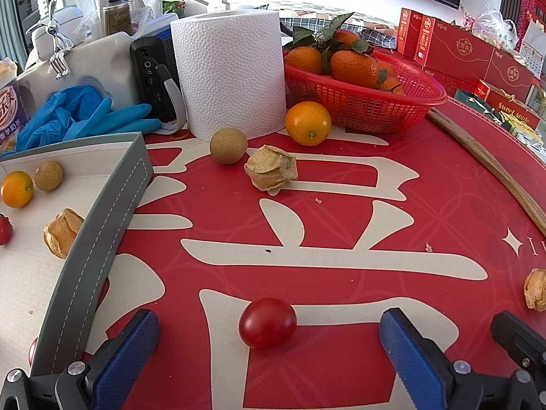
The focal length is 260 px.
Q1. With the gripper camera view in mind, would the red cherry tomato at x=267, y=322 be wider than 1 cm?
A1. Yes

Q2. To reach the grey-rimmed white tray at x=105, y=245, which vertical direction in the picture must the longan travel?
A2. Down

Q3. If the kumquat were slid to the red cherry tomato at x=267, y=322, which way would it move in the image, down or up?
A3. Down

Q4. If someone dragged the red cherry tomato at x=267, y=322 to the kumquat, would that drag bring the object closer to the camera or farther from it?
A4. Farther

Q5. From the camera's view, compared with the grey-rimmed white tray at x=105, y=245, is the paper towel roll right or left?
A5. Right

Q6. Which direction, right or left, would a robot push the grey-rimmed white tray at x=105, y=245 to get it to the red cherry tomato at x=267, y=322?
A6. Right

